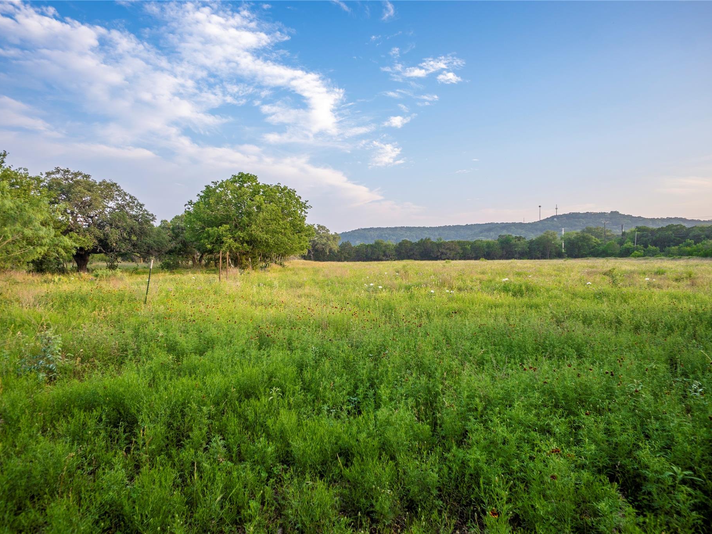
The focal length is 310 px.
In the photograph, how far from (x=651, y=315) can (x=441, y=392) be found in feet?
22.4

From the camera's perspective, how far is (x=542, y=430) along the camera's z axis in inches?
139

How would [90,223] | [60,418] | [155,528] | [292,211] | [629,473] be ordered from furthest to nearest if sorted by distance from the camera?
[292,211], [90,223], [60,418], [629,473], [155,528]

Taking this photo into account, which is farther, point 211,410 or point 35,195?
point 35,195

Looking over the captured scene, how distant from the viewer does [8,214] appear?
422 inches

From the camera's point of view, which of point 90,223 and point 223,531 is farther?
point 90,223

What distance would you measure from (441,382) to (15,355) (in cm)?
694

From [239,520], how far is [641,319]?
29.6ft

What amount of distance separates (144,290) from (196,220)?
17.5 meters

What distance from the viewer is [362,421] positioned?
3717 millimetres

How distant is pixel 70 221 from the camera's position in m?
21.7

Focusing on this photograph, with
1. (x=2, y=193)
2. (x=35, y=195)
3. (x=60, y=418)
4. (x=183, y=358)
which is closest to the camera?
(x=60, y=418)

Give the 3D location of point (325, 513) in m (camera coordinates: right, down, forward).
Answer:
(-0.27, 2.13, 2.63)

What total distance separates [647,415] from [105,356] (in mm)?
8128

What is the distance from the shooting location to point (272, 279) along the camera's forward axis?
1864 cm

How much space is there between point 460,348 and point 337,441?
3211 millimetres

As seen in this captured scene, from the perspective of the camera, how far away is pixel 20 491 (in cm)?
263

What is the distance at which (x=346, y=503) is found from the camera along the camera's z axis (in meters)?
2.86

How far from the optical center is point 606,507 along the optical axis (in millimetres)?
2380

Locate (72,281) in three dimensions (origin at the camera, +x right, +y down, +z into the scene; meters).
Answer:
(-11.80, 0.64, 12.83)

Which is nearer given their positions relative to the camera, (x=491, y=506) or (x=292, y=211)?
(x=491, y=506)

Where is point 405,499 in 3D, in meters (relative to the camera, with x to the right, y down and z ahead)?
(0.46, 2.20, 2.87)

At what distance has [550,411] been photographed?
3.80m
